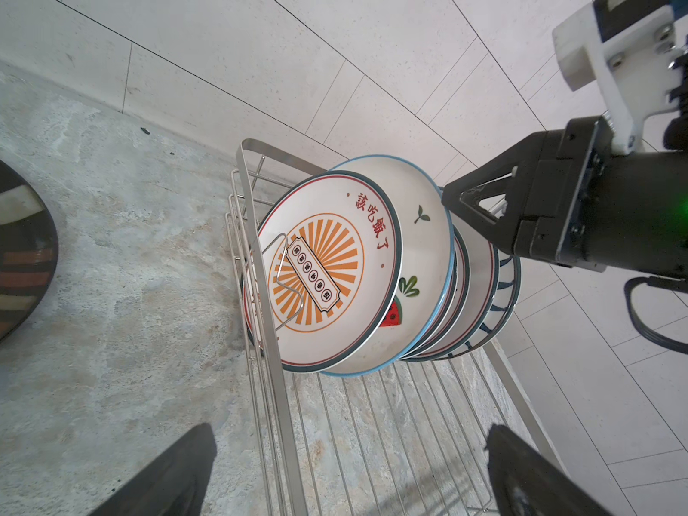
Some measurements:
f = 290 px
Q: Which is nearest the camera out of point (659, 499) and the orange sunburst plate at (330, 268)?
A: The orange sunburst plate at (330, 268)
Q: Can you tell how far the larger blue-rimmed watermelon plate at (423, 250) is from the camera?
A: 9.6 inches
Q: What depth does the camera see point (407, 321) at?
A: 9.2 inches
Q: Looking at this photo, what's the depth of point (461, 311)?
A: 11.6 inches
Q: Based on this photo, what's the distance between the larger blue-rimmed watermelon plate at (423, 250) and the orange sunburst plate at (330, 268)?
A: 3.4 inches
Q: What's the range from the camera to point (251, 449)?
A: 9.4 inches
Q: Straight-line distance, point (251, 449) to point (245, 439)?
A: 0.4 inches
